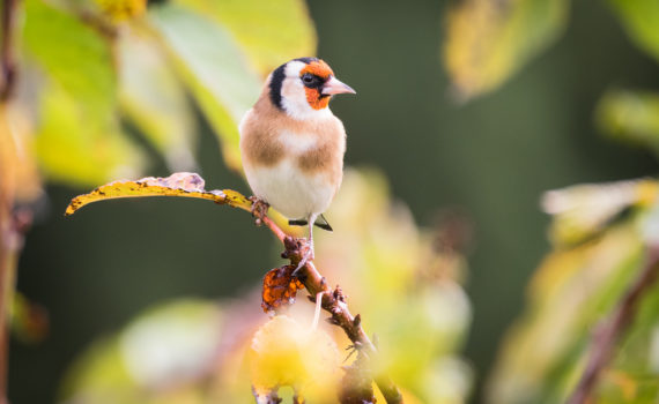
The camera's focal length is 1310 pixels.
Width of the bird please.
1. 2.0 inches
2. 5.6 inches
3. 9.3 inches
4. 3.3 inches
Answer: 1. 2.0 inches
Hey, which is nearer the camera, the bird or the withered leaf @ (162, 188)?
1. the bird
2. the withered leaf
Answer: 2. the withered leaf
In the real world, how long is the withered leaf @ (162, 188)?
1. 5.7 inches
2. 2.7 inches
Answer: 2. 2.7 inches
